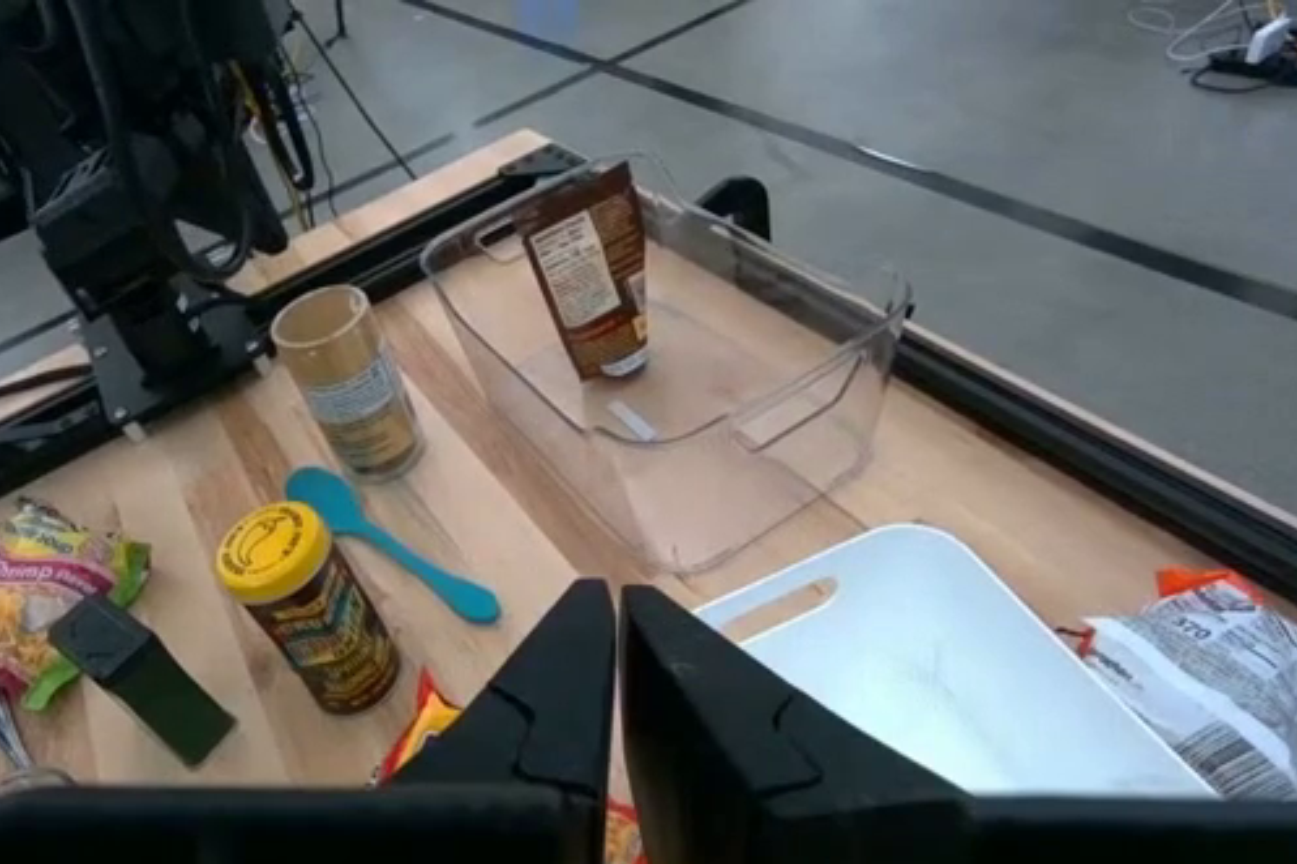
> I'd like to know the width of the yellow-lidded jar at (285,572). (Unit: cm) No need to be exact.
5 centimetres
> Is it the white tray at (922,653) or the blue spoon at (476,612) that's farther from the camera?
The blue spoon
> What is the maximum extent of the brown food packet at (580,220) (cm)? No need to be exact.
13 centimetres
> Find the depth of the brown food packet at (580,220). (Unit: cm) No need to be exact.
51 centimetres
> Find the distance between the yellow-lidded jar at (285,572) and the camera. (Unit: cm) No need to be exact.
35 centimetres
